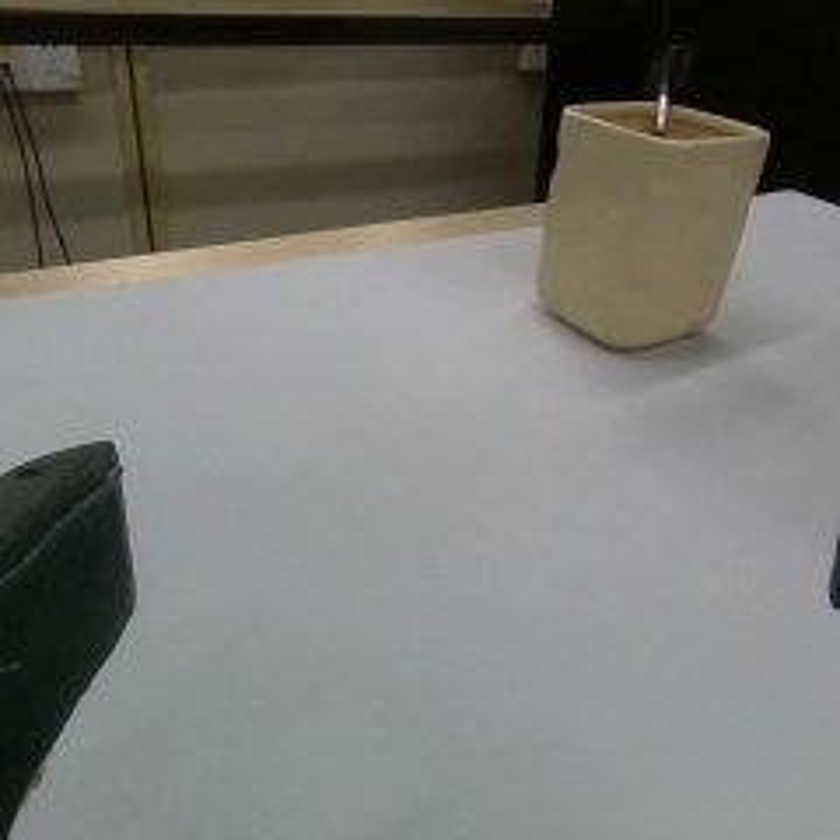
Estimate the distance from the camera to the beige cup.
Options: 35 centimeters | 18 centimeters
35 centimeters
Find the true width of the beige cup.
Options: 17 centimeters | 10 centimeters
10 centimeters
